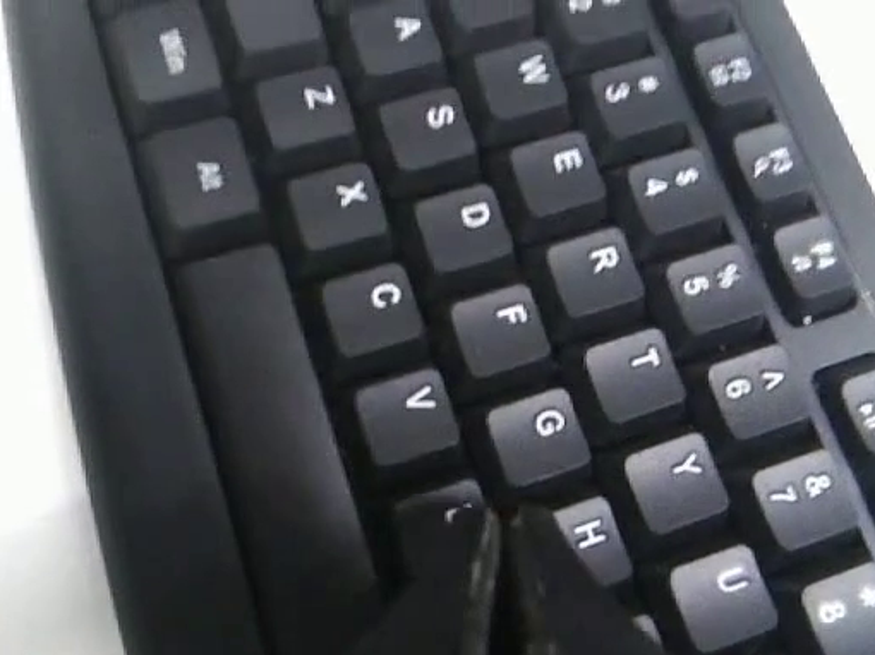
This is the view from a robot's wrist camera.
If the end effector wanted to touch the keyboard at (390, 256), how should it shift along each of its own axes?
Shift 1.8 centimetres to the left, 4.3 centimetres up and 4.2 centimetres forward.

